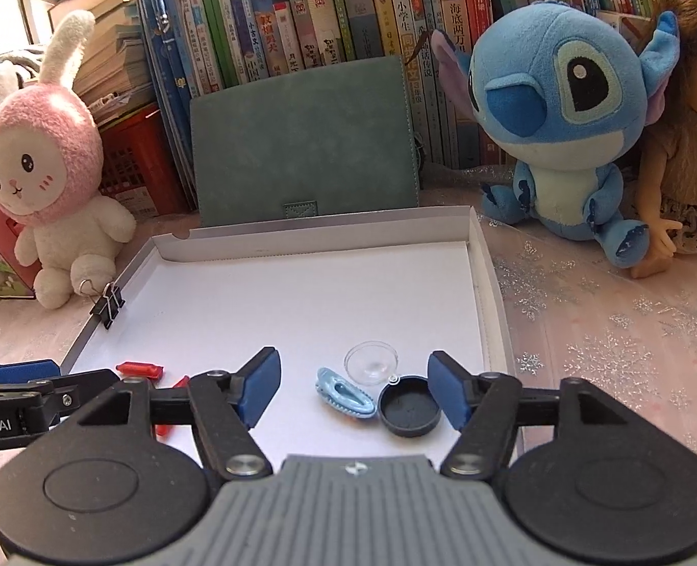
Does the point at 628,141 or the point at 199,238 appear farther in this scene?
the point at 199,238

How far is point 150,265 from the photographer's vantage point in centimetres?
33.5

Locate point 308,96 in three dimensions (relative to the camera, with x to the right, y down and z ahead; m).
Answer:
(-0.036, -0.166, 0.309)

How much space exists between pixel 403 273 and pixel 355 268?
3.9 cm

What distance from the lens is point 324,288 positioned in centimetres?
28.5

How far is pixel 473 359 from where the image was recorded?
8.42 inches

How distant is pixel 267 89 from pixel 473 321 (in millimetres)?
268

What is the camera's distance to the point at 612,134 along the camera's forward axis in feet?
0.607

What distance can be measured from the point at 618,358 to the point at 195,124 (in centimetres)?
40.7

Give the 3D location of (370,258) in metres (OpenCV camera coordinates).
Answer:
(0.017, -0.019, 0.299)

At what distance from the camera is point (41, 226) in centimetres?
30.8

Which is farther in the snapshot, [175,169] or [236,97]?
[175,169]

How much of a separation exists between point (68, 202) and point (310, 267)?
0.262 meters

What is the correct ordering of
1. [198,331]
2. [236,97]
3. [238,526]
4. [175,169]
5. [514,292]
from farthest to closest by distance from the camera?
[175,169] > [236,97] > [198,331] > [514,292] > [238,526]

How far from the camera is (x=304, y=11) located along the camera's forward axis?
30.3 cm

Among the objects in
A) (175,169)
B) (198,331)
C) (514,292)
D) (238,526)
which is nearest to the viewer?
(238,526)

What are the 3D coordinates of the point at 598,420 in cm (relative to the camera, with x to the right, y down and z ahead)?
(5.8, 3.3, 7.0)

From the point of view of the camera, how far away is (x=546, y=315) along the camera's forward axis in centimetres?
22.7

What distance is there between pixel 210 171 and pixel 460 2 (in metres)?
0.290

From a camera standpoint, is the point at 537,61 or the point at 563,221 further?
the point at 563,221

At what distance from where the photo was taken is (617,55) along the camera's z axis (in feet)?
0.525

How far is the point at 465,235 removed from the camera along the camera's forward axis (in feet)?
0.949

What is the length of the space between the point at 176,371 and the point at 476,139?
0.349 m
